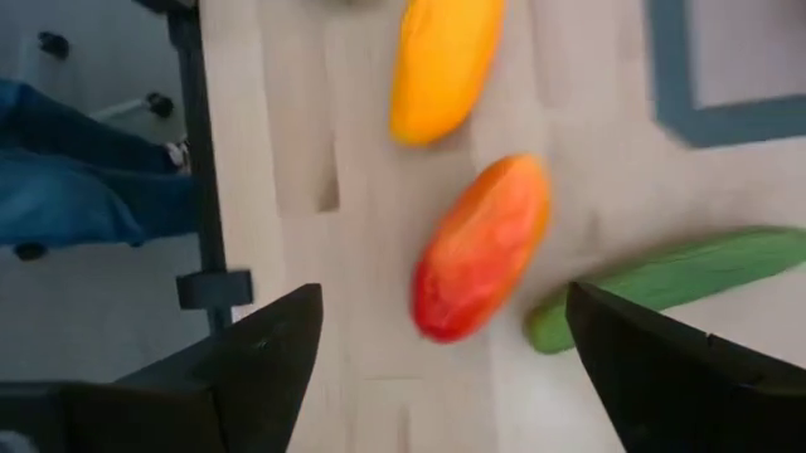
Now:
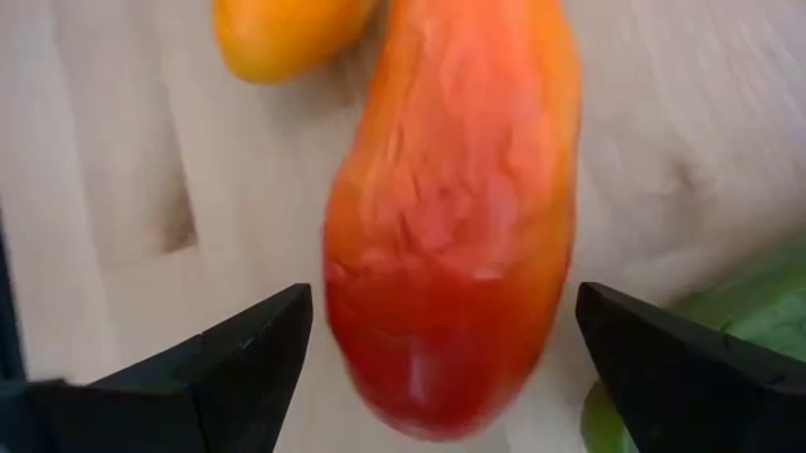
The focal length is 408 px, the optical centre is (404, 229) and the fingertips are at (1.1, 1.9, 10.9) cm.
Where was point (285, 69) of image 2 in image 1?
[420, 143]
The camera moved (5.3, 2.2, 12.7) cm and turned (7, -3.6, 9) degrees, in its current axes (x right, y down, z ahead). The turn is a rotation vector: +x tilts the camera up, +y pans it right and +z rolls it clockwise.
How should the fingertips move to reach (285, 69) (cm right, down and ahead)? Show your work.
In image 1: (420, 143)
Lens distortion: small
With the camera's turn undone = (420, 143) rotated by (-7, 3.6, -9) degrees = (436, 190)
Parallax in x = 436 − 285 = 151 px
Pixels from centre = 436 − 404 = 32 px
Depth = (focal length × move right − pixels from centre × move ahead) / parallax = (408 × 5.3 − 32 × 12.7) / 151 = (2162.4 − 406.4) / 151 = 1756 / 151 = 11.6 cm
Right of the camera = (x − centre x) × depth / focal length = (285 − 404) × 11.6 / 408 = -3.4 cm
Down from the camera = (y − centre y) × depth / focal length = (69 − 229) × 11.6 / 408 = -4.5 cm
Offset = (right, down, depth) − fingertips = (-3.4, -4.5, 11.6) − (1.1, 1.9, 10.9) = (-4.5, -6.4, 0.7) cm
Between the fingers? no
